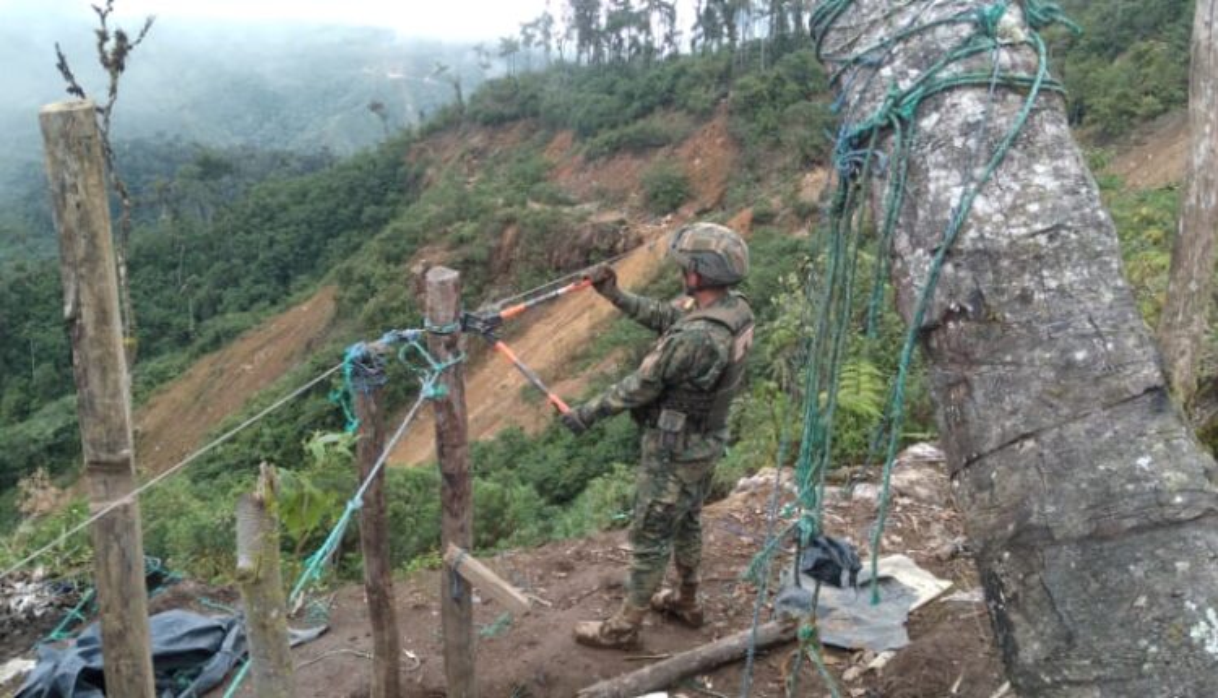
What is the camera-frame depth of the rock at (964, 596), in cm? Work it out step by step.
Opposite edges: (940, 598), (983, 596)
Physical size across the line of sight ≈ 19.5 cm
Size in the image = √((983 − 940)² + (598 − 596)²) = 43 px
Focal length ≈ 910 px
Distance = focal length × physical size / size in the image = 910 × 19.5 / 43 = 412.7 cm
